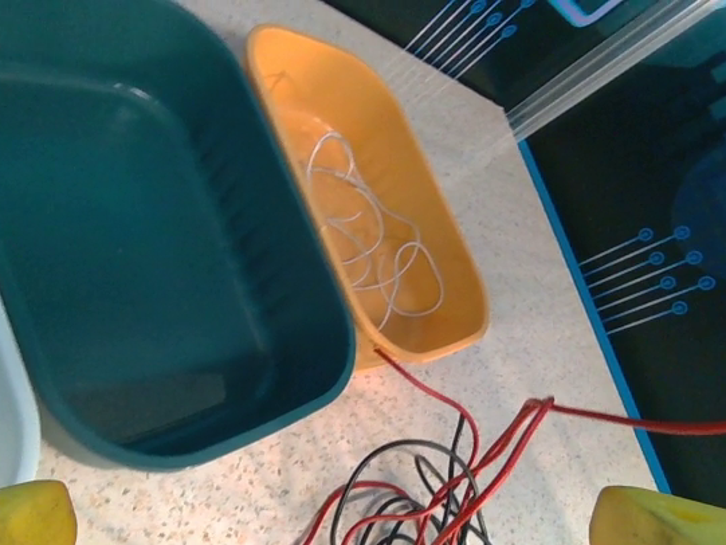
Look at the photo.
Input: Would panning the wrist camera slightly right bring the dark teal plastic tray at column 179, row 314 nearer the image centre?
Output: No.
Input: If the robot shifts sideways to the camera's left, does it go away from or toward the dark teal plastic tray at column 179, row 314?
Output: Toward.
